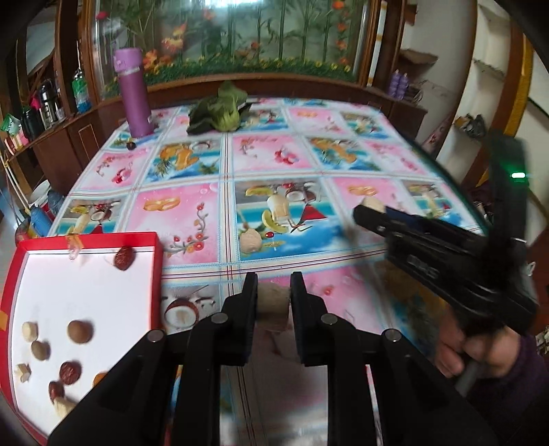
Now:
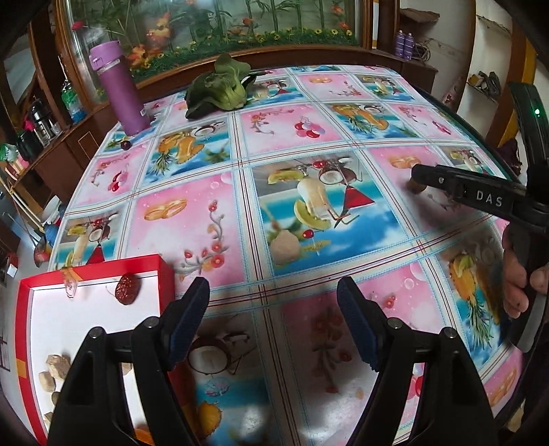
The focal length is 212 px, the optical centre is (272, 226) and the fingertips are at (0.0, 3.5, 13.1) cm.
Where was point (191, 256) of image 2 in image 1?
[179, 240]
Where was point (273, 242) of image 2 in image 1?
[242, 236]
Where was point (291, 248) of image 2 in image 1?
[255, 243]
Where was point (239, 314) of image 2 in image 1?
[209, 285]
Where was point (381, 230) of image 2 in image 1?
[328, 239]
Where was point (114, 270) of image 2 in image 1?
[116, 242]
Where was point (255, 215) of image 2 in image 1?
[232, 217]
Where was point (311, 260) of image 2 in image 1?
[268, 253]
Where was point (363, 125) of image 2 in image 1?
[333, 158]
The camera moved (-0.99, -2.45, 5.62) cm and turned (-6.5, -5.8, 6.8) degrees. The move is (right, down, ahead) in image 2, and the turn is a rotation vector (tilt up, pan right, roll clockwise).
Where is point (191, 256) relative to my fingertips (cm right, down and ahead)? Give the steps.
Same point in image 1: (179, 240)
Lens distortion: small
Corrected for the turn = (179, 240) rotated by (6.5, 5.8, -6.8) degrees = (205, 225)
Shift in y = 225 - 256 = -31 px
Pixels from centre = 225 - 226 = -1 px
Depth = (focal length · move down - pixels from centre · move ahead) / shift = (212 · (-2.45) - (-1) · 5.62) / (-31) = (-519.4 - (-5.62)) / (-31) = -513.78 / (-31) = 16.6 cm
Right of the camera ≈ -6.7 cm
Down from the camera ≈ 2.5 cm
From the fingertips = (right, down, depth) - fingertips = (-6.7, 2.5, 16.6) - (0.0, 3.5, 13.1) = (-6.7, -1.0, 3.5) cm
Is that point where the fingertips would close? no
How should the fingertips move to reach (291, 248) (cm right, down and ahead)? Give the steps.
Same point in image 1: (255, 243)
Lens distortion: small
Corrected for the turn = (255, 243) rotated by (6.5, 5.8, -6.8) degrees = (277, 220)
Shift in y = 220 - 248 = -28 px
Pixels from centre = 220 - 226 = -6 px
Depth = (focal length · move down - pixels from centre · move ahead) / shift = (212 · (-2.45) - (-6) · 5.62) / (-28) = (-519.4 - (-33.72)) / (-28) = -485.68 / (-28) = 17.3 cm
Right of the camera = (x - centre x) · depth / focal length = (291 - 272) · 17.3 / 212 = 1.6 cm
Down from the camera = (y - centre y) · depth / focal length = (248 - 226) · 17.3 / 212 = 1.8 cm
From the fingertips = (right, down, depth) - fingertips = (1.6, 1.8, 17.3) - (0.0, 3.5, 13.1) = (1.6, -1.7, 4.2) cm
Is that point where the fingertips would close? no
